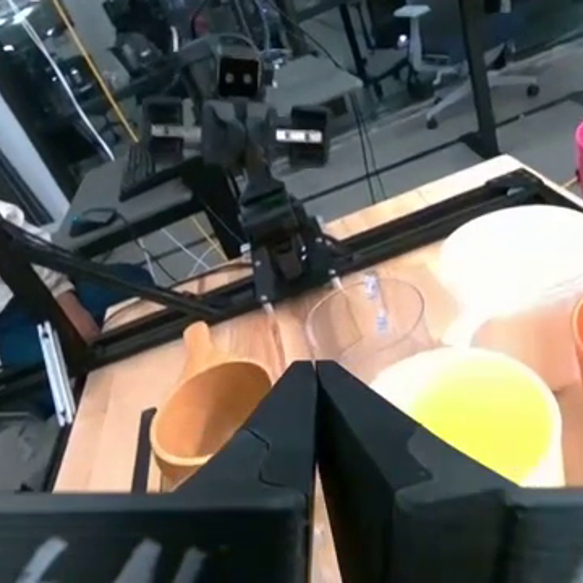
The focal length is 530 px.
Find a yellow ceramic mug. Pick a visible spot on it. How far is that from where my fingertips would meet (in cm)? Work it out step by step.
Where the fingertips would meet: pixel (320, 381), depth ≈ 10.9 cm
Yellow ceramic mug: pixel (476, 397), depth ≈ 24.1 cm
Ahead = object depth - fingertip depth = 24.1 - 10.9 = 13.2 cm
Right of the fingertips ≈ 8.5 cm
Down from the fingertips ≈ 3.0 cm
Total distance = √(ahead² + right² + down²) = √(13.2² + 8.5² + 3.0²) = 16.0 cm
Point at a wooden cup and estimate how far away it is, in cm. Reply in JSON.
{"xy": [224, 386], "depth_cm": 36.1}
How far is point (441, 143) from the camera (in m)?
3.11
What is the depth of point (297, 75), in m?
1.38
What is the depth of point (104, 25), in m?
3.52
